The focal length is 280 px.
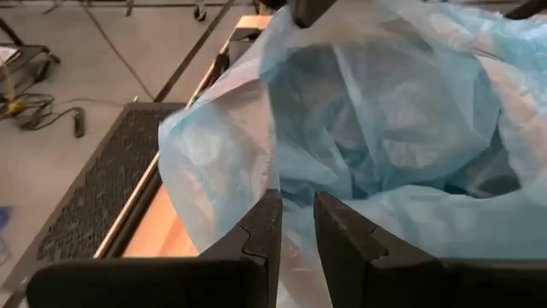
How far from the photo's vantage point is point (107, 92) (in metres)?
2.07

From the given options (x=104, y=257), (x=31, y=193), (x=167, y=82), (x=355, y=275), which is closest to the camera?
(x=355, y=275)

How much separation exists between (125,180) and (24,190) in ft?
4.39

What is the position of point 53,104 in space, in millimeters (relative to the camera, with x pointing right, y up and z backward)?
(-1662, 389, -2049)

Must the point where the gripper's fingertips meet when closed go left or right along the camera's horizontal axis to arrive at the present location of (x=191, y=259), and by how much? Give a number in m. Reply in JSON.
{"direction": "left", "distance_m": 0.021}

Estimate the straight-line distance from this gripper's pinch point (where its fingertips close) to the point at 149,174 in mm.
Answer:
420

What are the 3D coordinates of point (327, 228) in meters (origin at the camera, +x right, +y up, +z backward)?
(0.016, -0.022, -0.085)

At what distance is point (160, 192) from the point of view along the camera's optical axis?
45.4 cm

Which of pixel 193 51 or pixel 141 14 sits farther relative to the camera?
pixel 141 14

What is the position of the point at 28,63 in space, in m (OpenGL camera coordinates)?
(-2.060, 0.776, -2.287)

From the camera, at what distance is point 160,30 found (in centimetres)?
259.6

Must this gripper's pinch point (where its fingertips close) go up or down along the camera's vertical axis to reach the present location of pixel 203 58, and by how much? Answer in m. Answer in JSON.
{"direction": "up", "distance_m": 0.805}

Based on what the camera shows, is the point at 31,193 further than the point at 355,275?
Yes

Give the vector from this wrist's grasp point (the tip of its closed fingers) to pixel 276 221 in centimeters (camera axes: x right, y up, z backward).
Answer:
(-1.0, 0.1, 3.0)

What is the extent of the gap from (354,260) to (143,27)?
3175mm

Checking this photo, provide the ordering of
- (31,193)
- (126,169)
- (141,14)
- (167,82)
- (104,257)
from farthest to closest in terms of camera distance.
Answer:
(141,14) → (167,82) → (31,193) → (126,169) → (104,257)

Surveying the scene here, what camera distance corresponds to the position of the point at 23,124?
1930mm

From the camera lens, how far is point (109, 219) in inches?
26.04

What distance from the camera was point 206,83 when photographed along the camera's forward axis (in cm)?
59.9

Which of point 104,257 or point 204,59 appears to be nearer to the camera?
point 104,257

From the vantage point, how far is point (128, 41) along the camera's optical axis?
2.54m

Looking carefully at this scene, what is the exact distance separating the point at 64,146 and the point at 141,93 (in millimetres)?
601

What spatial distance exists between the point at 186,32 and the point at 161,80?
0.71m

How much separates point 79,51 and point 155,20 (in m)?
0.76

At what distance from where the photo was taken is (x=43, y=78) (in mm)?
2298

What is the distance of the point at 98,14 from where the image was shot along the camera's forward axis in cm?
301.3

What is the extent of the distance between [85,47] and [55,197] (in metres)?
1.72
